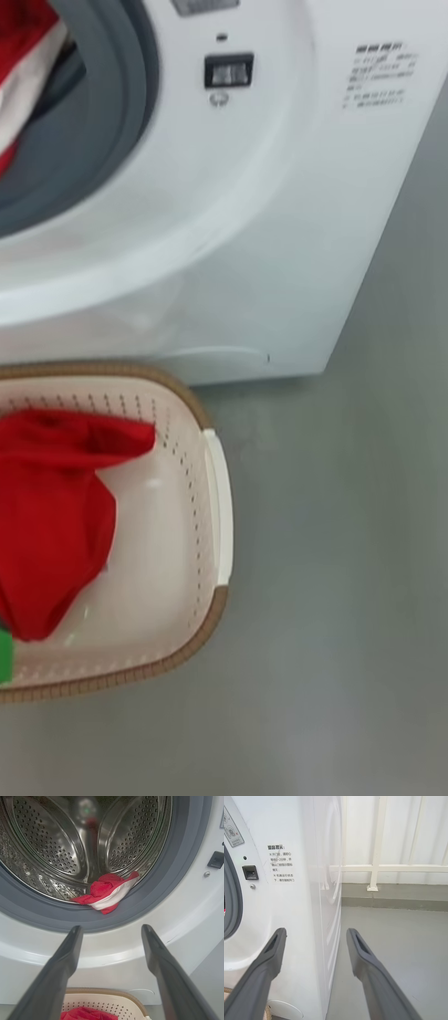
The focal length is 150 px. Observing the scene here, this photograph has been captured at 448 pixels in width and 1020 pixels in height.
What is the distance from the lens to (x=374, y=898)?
3.538 feet

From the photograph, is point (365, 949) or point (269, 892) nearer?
point (365, 949)

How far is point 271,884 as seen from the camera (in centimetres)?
20.8

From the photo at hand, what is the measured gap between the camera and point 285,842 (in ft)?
0.596

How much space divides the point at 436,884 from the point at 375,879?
0.480 metres

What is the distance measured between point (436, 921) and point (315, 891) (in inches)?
37.46

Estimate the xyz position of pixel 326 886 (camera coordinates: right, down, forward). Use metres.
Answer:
(-0.020, -0.044, 0.321)

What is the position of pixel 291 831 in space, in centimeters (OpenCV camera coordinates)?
(-5.2, -8.8, 17.6)

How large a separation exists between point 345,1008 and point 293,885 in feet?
1.574

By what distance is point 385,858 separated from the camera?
45.52 inches

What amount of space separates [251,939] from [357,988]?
1.444 feet

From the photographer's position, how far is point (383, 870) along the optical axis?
112.3cm

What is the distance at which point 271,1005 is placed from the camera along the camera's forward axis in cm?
38.9

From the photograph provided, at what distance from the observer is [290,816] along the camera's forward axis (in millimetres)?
169

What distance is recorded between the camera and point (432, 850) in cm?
110.2

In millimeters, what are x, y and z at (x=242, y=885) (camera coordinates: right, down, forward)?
(-157, -39, 239)

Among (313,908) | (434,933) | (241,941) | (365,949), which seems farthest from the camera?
(434,933)

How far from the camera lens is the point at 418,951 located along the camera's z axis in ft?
2.449

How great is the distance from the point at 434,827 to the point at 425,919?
56.9cm

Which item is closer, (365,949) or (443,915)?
(365,949)

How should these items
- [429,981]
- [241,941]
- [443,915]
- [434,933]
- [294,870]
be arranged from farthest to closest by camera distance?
1. [443,915]
2. [434,933]
3. [429,981]
4. [241,941]
5. [294,870]

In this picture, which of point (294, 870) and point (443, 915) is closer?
point (294, 870)

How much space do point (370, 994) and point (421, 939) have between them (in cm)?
86.9
